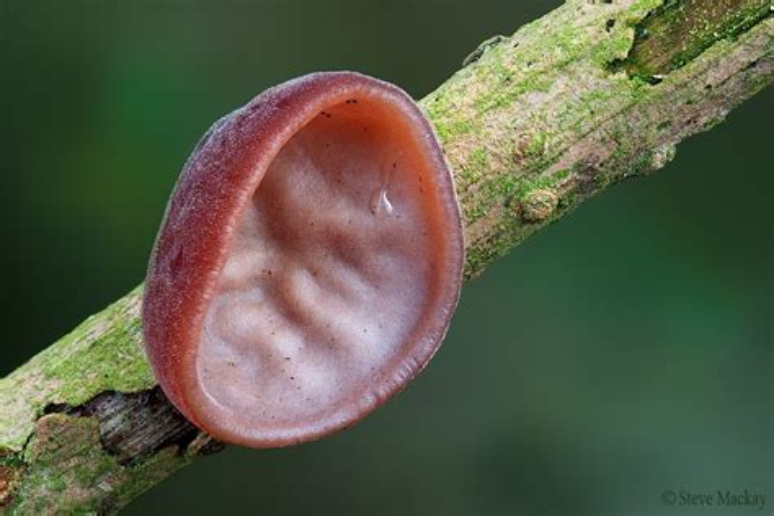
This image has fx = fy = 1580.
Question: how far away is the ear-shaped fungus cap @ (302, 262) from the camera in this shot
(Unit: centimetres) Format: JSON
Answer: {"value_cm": 13.8}

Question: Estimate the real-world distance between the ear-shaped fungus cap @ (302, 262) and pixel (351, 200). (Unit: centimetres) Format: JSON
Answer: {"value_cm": 0.7}

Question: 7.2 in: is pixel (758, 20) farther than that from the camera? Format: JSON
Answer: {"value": false}

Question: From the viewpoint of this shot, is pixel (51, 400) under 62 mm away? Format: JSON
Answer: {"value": false}

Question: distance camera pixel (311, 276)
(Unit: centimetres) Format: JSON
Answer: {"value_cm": 13.8}

